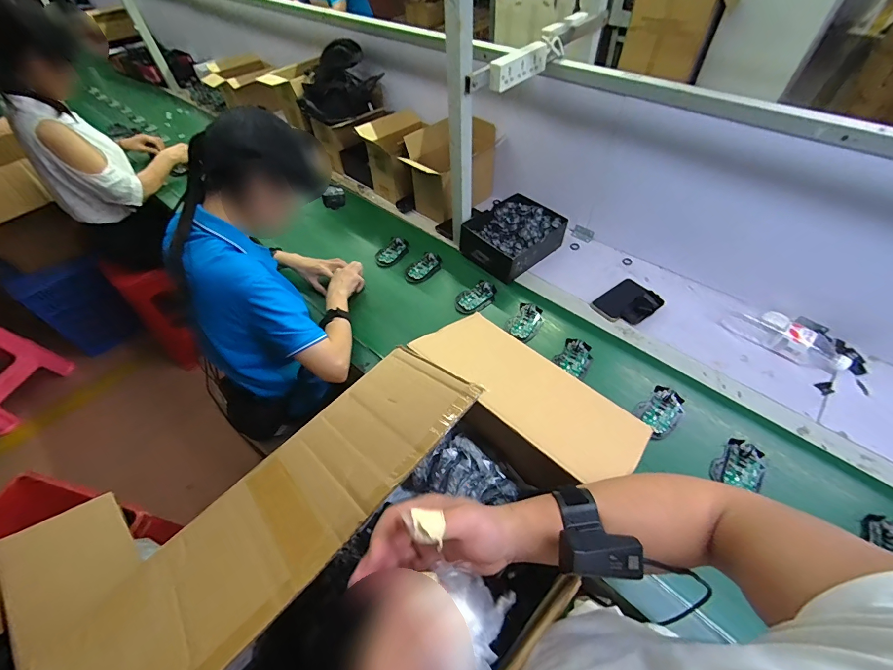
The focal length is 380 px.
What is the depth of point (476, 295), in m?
0.96
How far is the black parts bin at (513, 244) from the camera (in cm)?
106.3
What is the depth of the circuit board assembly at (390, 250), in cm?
109.3
